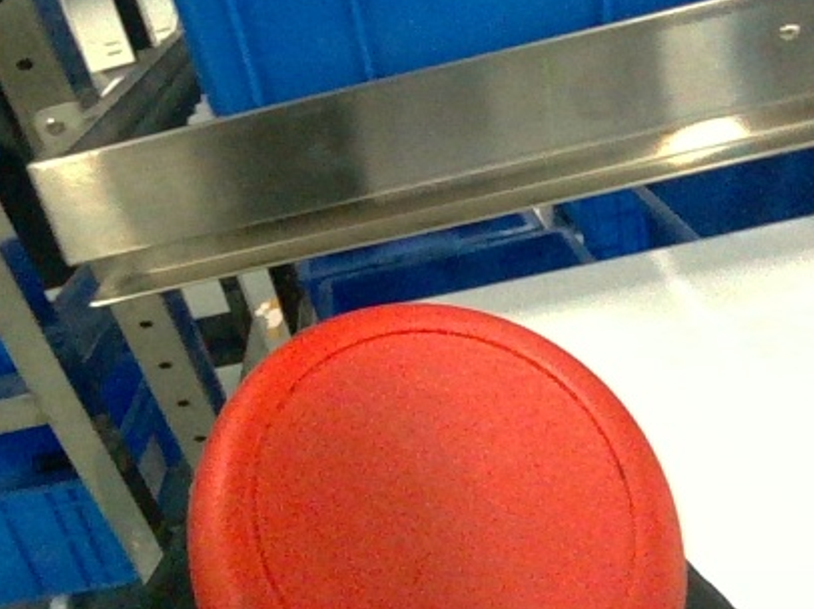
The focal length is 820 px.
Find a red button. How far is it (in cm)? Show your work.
Pixel: (432, 519)
Endpoints: (193, 507), (672, 507)
Span in pixels = 672 − 193 = 479 px
Physical span ≈ 3.8 cm
Distance from the camera = focal length × physical span ÷ span in pixels = 820 × 3.8 ÷ 479 = 6.5 cm
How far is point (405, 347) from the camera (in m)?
0.068
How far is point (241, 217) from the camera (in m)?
0.485
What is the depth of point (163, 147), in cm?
47.5
